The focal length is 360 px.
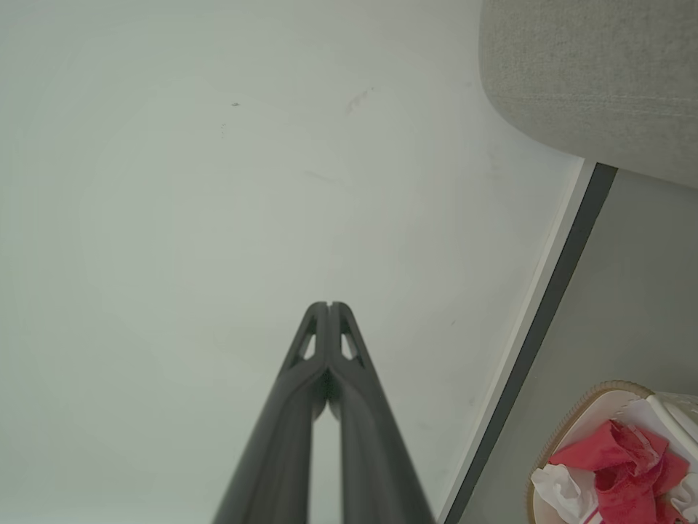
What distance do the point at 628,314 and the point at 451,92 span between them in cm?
43.0

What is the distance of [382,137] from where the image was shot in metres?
0.533

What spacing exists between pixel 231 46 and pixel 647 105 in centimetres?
46.0

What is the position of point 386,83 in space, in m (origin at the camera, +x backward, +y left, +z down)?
(-0.507, -0.050, -0.246)

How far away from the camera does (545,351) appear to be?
70.8cm

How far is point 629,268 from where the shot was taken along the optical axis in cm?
55.4

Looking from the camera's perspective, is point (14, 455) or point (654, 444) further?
point (14, 455)

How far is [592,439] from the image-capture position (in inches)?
15.98

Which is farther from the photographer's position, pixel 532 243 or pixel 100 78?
pixel 532 243

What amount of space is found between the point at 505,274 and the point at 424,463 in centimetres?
51.2

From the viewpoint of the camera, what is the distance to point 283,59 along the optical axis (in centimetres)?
48.1

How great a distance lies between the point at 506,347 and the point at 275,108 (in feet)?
2.000

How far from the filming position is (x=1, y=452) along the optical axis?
67.9 centimetres

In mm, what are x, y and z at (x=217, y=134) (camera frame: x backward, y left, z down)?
(-506, 189, -181)

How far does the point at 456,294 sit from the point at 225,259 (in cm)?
41.4

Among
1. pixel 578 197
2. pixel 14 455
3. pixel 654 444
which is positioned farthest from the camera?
pixel 14 455

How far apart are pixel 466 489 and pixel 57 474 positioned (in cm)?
99.7

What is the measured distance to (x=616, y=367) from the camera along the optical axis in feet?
1.814

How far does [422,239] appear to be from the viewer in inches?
23.69

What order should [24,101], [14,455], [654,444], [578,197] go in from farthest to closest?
[14,455]
[578,197]
[24,101]
[654,444]

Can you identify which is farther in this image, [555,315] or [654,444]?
[555,315]

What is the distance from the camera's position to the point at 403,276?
0.626 meters

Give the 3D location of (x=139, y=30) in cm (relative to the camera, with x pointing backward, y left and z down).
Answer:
(-44.7, 26.7, -29.6)
